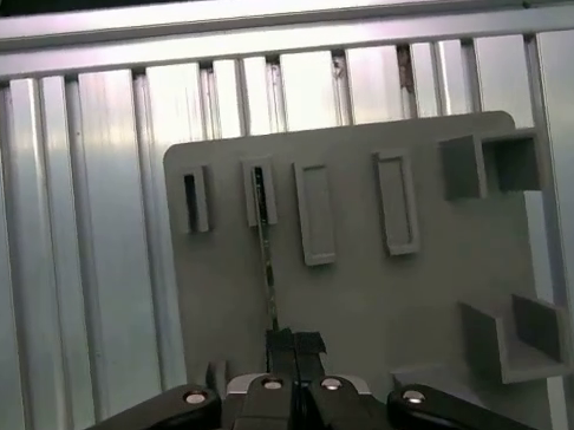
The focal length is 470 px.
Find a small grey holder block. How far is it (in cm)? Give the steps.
Pixel: (516, 345)
Edges: (466, 346), (565, 332)
Size in the image = sqrt((565 - 466)^2 + (346 - 332)^2) = 100 px
True size: about 5.1 cm
Distance = focal length * true size / size in the image = 470 * 5.1 / 100 = 24.0 cm
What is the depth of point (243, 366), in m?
0.264
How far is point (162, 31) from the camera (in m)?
0.280
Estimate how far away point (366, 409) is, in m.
0.103
